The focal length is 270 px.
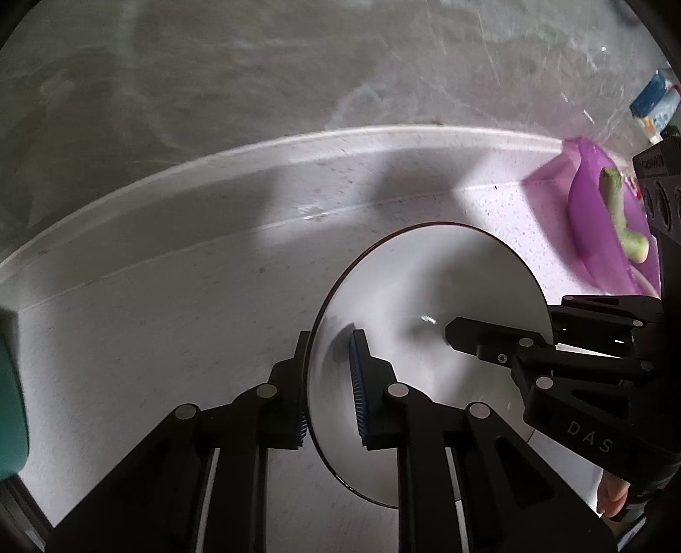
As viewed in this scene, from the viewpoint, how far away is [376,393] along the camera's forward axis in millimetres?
78

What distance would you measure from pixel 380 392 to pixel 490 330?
79 mm

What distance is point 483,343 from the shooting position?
0.122 metres

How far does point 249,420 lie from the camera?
0.202 ft

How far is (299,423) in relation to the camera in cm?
6.8

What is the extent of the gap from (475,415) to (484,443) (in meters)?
0.011

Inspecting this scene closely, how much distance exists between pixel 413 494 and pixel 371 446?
0.025 meters

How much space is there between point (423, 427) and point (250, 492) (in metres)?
0.045

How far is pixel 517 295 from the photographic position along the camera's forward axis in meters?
0.118

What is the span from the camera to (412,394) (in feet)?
0.243

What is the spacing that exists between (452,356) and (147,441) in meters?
0.149

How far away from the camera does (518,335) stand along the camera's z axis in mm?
111

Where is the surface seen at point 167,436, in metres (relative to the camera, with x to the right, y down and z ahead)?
(-0.046, 0.043, 0.051)

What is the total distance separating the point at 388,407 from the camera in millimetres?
73

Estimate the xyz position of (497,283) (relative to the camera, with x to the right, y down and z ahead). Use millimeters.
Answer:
(81, 4, 122)

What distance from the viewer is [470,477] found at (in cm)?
4.9

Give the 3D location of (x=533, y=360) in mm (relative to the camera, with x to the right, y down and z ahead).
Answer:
(87, 37, 92)

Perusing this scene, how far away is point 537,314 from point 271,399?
0.443 ft
